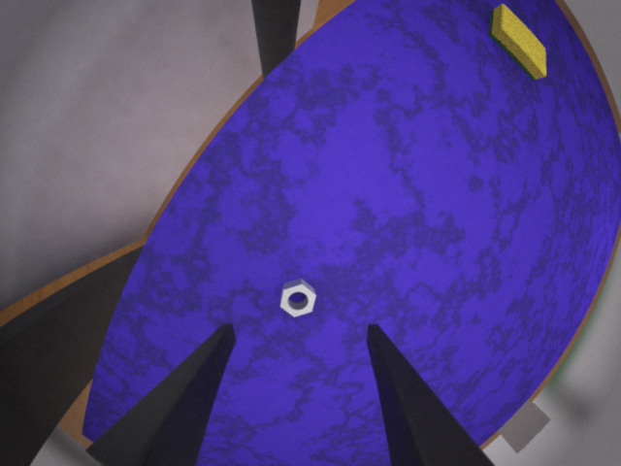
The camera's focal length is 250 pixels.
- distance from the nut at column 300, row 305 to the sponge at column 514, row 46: 0.38m.
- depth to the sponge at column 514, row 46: 0.16m.
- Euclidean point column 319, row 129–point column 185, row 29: 0.52m.
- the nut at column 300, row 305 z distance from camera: 0.20m.
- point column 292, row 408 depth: 0.23m.
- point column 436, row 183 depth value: 0.20m.
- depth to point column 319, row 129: 0.18m.
